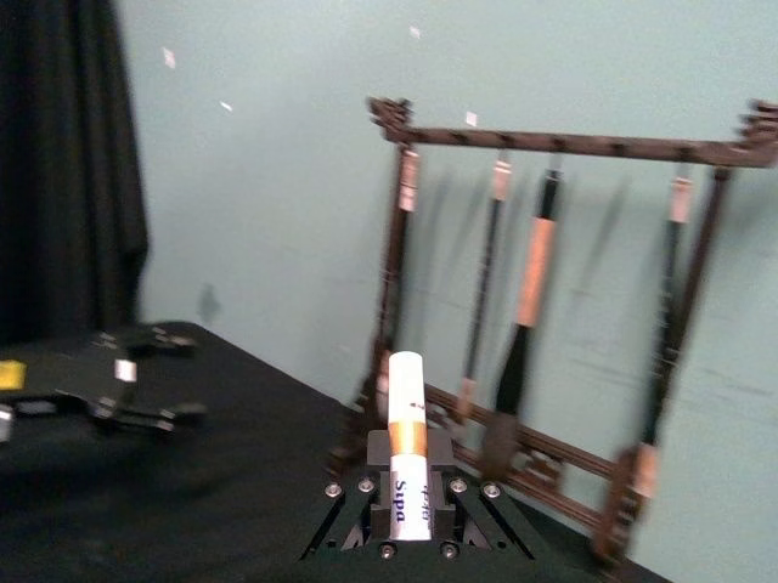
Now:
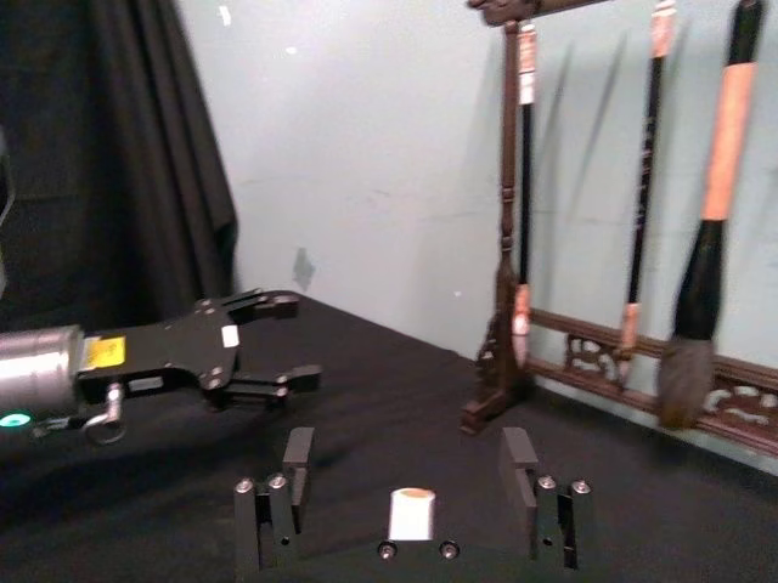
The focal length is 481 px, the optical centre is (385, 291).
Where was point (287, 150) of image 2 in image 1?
[209, 192]
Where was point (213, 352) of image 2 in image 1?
[108, 384]
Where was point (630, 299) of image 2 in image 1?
[467, 376]
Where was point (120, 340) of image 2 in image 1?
[17, 366]
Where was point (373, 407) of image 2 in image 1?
[253, 445]
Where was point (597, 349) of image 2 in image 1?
[443, 411]
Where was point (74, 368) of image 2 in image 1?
out of view
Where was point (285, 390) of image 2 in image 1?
[171, 425]
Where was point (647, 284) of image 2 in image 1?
[489, 363]
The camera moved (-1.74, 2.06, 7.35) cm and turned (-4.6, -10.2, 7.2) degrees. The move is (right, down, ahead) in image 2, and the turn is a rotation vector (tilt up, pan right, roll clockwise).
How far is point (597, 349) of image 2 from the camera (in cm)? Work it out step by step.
Same point in image 1: (443, 411)
Lens distortion: small
Without the rotation = (443, 411) rotated by (4.6, 10.2, -7.2) degrees = (544, 361)
Parallax in x = 544 - 597 = -53 px
Pixels from centre = 544 - 385 = 159 px
Depth = (focal length · move right - pixels from centre · move ahead) / parallax = (481 · (-1.74) - 159 · 7.35) / (-53) = (-836.94 - 1168.65) / (-53) = -2005.59 / (-53) = 37.8 cm
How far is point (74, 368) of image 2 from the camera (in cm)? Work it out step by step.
Same point in image 1: out of view, so can't triangulate
Estimated depth ≈ 29.2 cm
